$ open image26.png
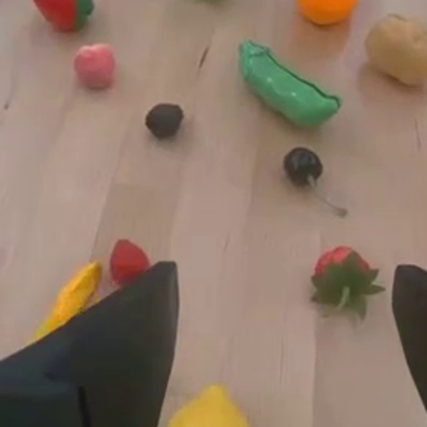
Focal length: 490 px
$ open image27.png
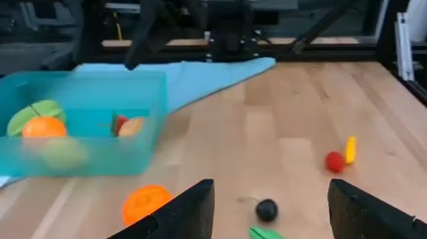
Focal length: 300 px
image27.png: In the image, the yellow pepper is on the right.
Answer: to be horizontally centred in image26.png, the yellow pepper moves right.
